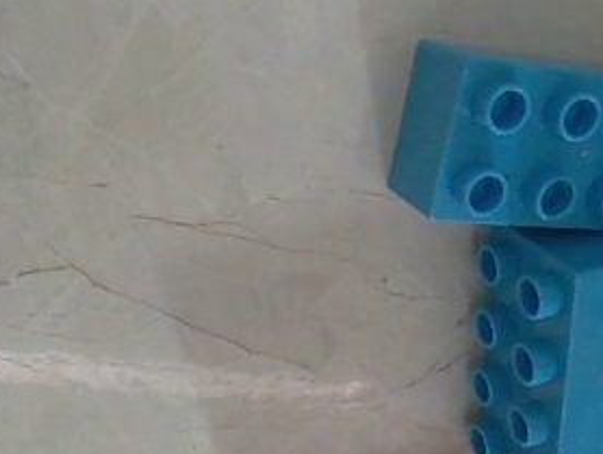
> does point column 280, row 55 sit closer to the lens than point column 512, row 294 does
Yes
> Depth reading at point column 233, row 437 in mm? Use a full sentence.
Point column 233, row 437 sits 193 millimetres from the camera.
> Guess how far point column 111, row 348 is from the lens. (Unit: mm) Use a full sentence.
The estimated depth of point column 111, row 348 from the camera is 174 millimetres.
> At what distance from the camera does point column 215, row 240 appear in mm? Use a full sentence.
The scene depth at point column 215, row 240 is 173 millimetres.
> Give the 3D distance separating point column 437, row 181 and point column 486, row 157. (Unit: mm) Use a full sentence.
Measured in 3D, the distance from point column 437, row 181 to point column 486, row 157 is 11 millimetres.
> Give the depth of point column 486, row 157 relative to the camera. (Unit: mm) Use a full sentence.
By my estimate, point column 486, row 157 is 164 millimetres from the camera.
